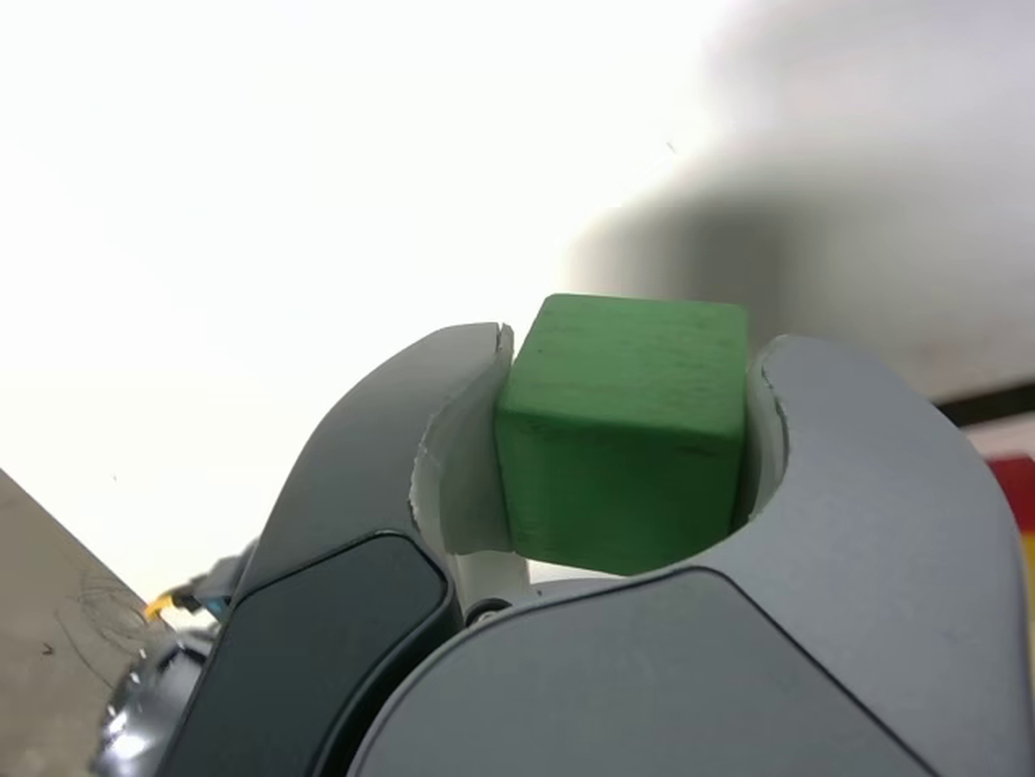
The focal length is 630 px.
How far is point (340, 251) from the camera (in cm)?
26.3
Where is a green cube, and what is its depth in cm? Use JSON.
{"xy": [620, 411], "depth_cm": 9.6}
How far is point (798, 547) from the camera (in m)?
0.062
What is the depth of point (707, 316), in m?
0.111
